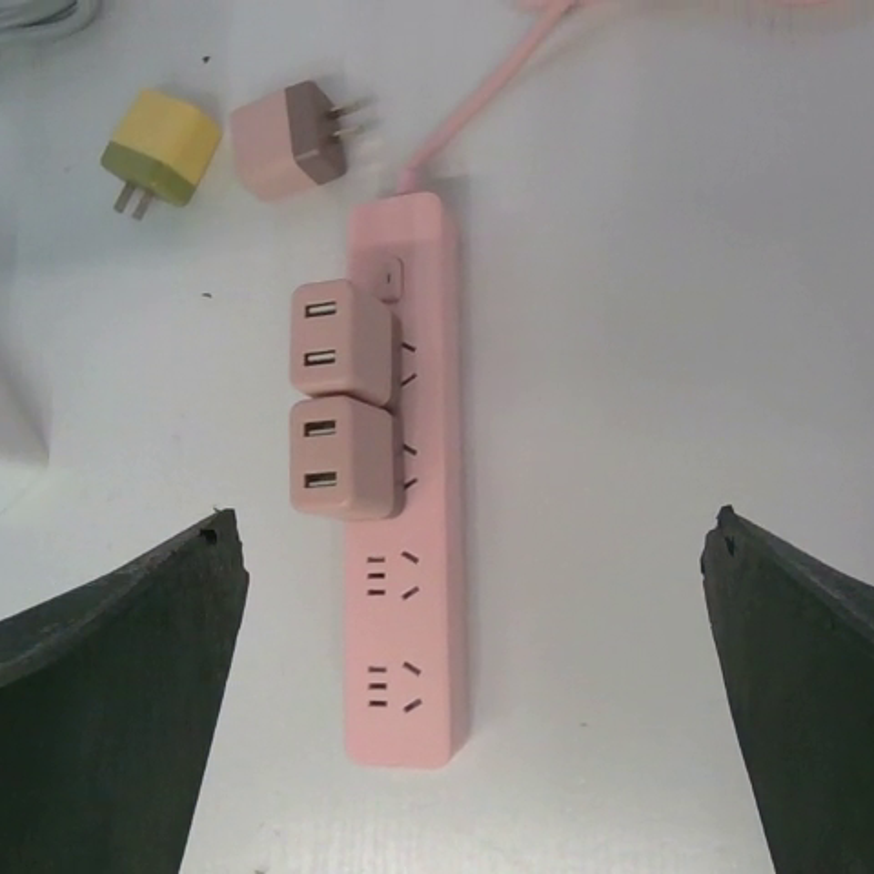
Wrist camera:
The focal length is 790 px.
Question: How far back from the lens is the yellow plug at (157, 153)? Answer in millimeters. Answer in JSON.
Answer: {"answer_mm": 373}

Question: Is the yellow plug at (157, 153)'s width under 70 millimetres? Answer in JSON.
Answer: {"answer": true}

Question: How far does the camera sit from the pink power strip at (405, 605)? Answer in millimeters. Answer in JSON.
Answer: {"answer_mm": 302}

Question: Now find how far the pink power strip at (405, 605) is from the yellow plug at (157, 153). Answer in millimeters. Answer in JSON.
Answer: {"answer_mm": 247}

